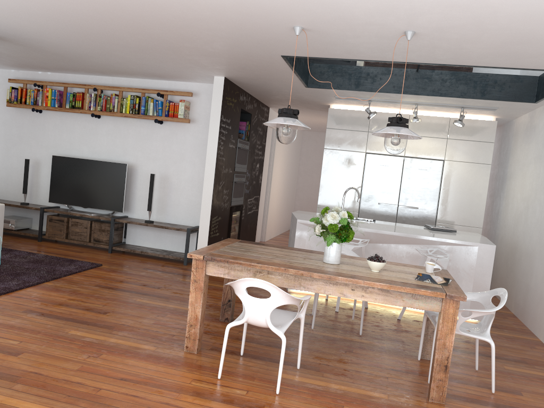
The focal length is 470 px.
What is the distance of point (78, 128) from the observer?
7.06 metres

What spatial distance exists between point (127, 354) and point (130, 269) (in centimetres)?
262

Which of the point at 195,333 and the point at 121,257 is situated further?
the point at 121,257

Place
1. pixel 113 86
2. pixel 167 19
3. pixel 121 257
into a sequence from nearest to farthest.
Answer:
pixel 167 19 → pixel 121 257 → pixel 113 86

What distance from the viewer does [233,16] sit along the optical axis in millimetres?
3545

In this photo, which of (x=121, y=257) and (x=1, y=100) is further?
(x=1, y=100)

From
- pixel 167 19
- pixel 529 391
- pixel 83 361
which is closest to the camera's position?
pixel 83 361

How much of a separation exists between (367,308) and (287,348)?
1.71 meters

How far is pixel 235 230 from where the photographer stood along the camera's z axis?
720 cm

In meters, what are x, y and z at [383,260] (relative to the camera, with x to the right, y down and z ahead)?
(0.82, 0.41, 3.44)

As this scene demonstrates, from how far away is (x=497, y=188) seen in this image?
7.24 metres

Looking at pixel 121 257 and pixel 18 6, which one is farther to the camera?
pixel 121 257

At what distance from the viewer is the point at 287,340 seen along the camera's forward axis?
3922 mm

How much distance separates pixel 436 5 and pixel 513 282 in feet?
13.7

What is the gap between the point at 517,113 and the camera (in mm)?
6287

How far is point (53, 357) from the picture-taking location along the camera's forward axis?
3.12 meters

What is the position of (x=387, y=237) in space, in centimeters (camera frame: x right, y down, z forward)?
(127, 37, 521)

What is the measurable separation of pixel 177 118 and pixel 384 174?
10.3ft

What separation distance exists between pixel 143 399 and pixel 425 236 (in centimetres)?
348

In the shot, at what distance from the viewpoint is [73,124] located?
708cm

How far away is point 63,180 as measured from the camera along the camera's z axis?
6.94 meters

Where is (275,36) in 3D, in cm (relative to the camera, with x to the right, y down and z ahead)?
(3, -140, 395)

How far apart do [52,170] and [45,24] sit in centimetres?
308
